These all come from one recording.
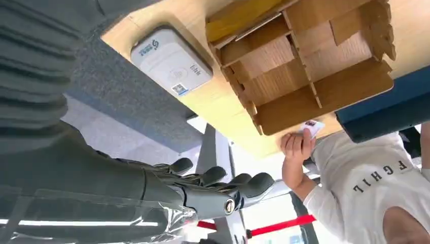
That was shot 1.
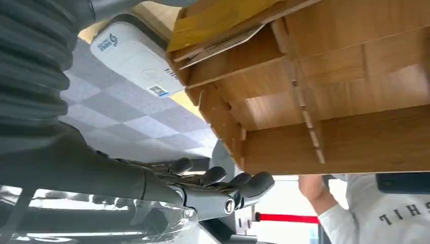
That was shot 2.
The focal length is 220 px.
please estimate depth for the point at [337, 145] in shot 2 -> About 8.8 inches.
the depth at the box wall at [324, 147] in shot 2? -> About 9.1 inches.
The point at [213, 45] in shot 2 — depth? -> About 7.0 inches.
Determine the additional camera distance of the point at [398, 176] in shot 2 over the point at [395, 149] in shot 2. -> About 5.7 inches.
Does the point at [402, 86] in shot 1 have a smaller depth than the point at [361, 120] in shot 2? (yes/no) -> No.
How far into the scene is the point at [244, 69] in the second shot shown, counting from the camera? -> About 7.1 inches.
